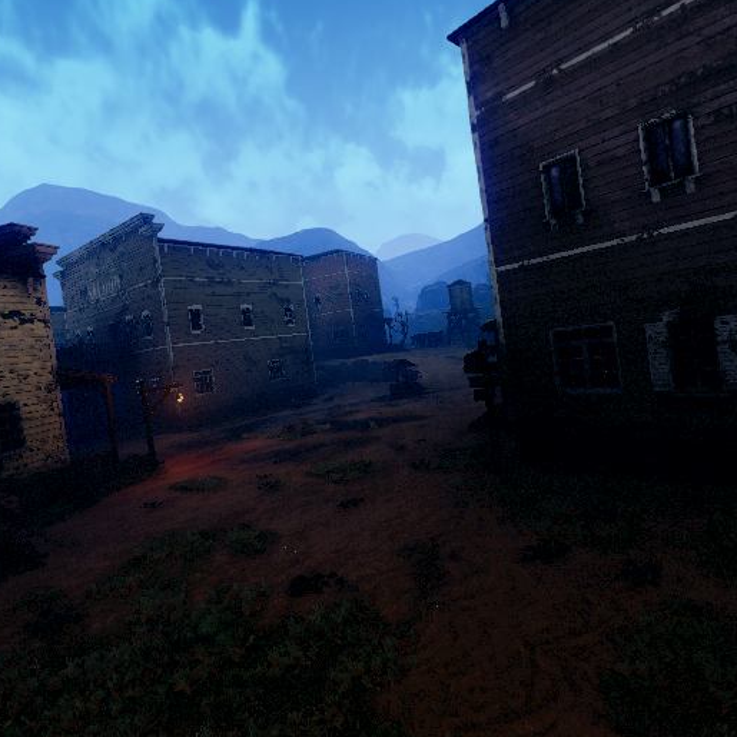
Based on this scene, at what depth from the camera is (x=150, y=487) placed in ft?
47.6

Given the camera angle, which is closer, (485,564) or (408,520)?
(485,564)

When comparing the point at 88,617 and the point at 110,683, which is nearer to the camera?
the point at 110,683

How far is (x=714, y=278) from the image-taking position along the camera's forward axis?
342 inches

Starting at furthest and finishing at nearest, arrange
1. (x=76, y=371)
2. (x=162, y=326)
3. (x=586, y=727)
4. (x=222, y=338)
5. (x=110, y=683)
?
(x=222, y=338)
(x=162, y=326)
(x=76, y=371)
(x=110, y=683)
(x=586, y=727)

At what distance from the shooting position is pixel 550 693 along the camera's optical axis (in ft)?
15.3

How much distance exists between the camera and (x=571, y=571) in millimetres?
6720

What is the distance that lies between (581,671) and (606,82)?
10420 mm

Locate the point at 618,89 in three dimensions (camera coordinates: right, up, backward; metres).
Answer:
(5.07, 5.68, -9.29)

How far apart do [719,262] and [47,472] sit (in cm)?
1780

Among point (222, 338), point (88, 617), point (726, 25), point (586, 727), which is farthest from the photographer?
point (222, 338)

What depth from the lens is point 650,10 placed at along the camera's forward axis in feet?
28.6

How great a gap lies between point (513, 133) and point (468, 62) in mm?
2402

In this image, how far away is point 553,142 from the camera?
1033 centimetres

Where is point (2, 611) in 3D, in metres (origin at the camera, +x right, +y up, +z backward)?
(-6.20, -4.10, -7.65)

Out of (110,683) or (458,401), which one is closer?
(110,683)

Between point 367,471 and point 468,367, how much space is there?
4.27 meters

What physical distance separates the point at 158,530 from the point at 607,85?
45.2 feet

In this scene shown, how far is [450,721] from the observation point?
4.46 meters

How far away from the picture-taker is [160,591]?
7683 millimetres

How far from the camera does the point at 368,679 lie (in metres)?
5.10

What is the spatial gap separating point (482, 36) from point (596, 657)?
12748mm

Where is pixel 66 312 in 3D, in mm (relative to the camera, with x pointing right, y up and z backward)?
(-23224, 4315, -33931)
